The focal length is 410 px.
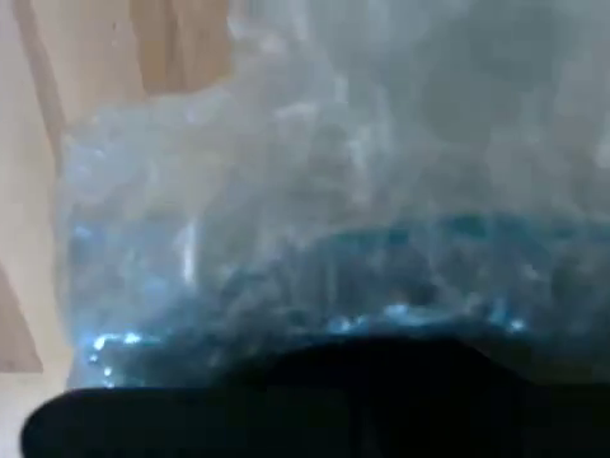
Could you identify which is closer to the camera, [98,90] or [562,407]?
[562,407]

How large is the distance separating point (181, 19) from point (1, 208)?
0.264ft

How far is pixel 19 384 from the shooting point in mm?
167

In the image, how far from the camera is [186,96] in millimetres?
107

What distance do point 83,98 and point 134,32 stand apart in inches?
0.91

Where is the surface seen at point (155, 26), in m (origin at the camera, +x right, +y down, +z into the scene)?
(-0.036, -0.049, 0.102)

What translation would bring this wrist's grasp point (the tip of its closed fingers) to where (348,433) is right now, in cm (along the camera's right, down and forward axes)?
(-1.3, -0.2, -7.4)

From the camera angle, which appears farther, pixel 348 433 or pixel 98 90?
pixel 98 90

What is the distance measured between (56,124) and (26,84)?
1.1cm

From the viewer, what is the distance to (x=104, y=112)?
11.2 centimetres

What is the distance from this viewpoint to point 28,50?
0.106 meters

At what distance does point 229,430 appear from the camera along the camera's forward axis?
3.5 cm

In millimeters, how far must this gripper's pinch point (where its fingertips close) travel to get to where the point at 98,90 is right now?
89

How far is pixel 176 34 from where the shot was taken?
0.336ft

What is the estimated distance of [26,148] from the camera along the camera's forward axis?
0.390 ft

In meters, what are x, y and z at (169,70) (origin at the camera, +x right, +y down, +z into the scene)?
(-0.034, -0.040, 0.106)

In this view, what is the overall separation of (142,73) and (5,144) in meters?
0.046

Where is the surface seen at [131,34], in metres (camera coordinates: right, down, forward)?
(-0.042, -0.048, 0.103)

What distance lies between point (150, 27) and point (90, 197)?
0.049m

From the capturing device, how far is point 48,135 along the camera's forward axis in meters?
0.117

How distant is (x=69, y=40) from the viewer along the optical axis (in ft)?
0.342

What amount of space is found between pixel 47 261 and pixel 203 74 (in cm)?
8.2
